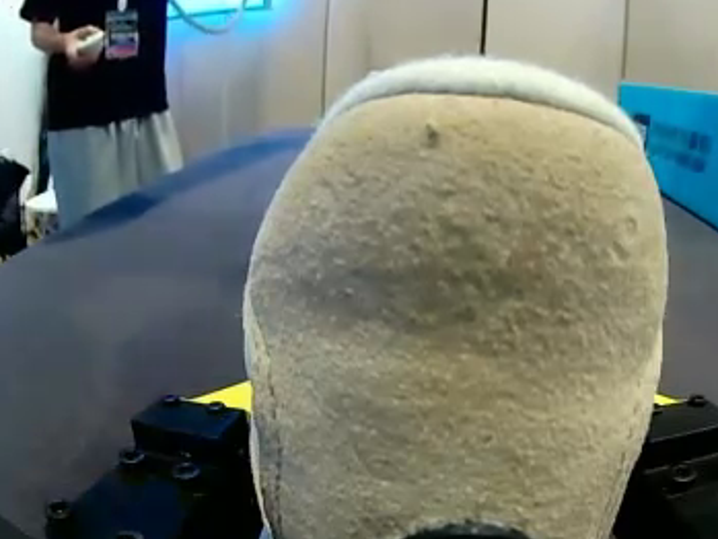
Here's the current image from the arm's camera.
Q1. What's the camera-distance offset of the surface at (x=326, y=38) beyond the surface at (x=400, y=258)?
A1. 172.5 cm.

Q2. camera to the surface at (x=247, y=17) distance pls
A2. 174.3 cm.

Q3. Which is nearest the camera out of the surface at (x=85, y=311) and the surface at (x=243, y=75)?
A3. The surface at (x=85, y=311).

